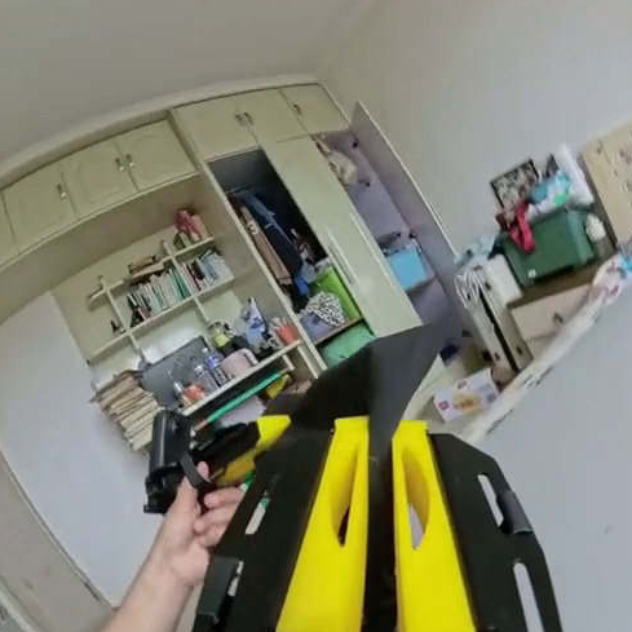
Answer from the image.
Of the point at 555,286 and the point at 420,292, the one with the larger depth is the point at 420,292.
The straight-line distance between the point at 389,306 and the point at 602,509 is 2.36 meters.
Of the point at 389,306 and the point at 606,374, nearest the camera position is the point at 606,374.
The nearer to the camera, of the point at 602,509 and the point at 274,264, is the point at 602,509.
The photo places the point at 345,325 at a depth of 2.51 meters.
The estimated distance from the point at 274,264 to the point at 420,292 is 1.23 meters.
